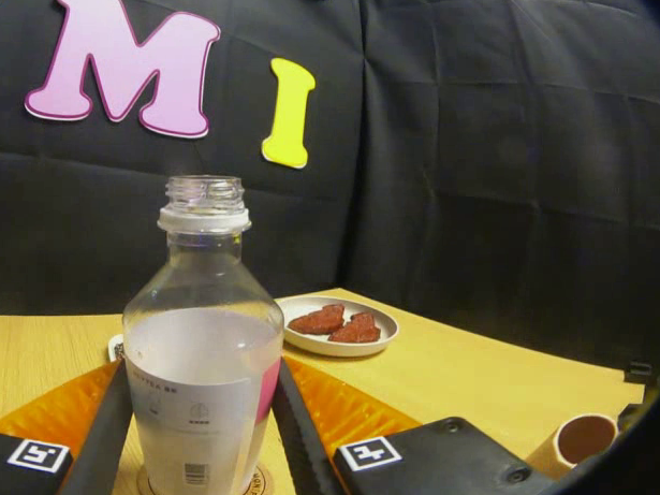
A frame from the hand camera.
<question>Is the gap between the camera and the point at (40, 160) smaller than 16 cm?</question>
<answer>no</answer>
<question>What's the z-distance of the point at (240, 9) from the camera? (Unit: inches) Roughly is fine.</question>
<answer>24 in</answer>
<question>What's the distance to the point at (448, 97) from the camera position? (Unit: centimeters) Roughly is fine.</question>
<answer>101 cm</answer>
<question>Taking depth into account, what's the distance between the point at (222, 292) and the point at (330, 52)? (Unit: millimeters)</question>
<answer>1057 mm</answer>
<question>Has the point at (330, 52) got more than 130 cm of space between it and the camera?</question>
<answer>no</answer>
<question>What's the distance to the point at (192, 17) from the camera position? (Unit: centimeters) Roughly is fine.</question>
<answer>52 cm</answer>
